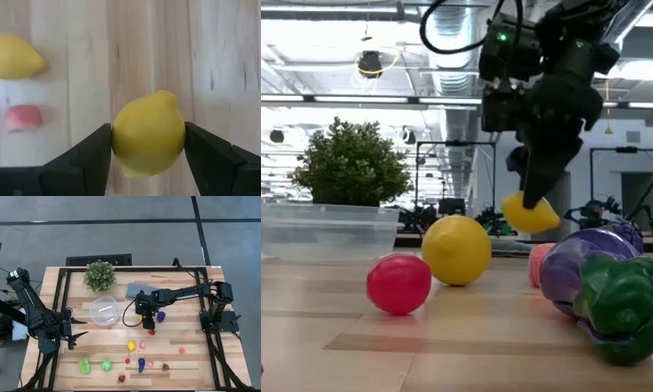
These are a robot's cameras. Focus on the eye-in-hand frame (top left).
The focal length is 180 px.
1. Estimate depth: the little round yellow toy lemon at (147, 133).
Close to 89 millimetres.
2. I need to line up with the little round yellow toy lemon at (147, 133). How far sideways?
2 millimetres left, more or less.
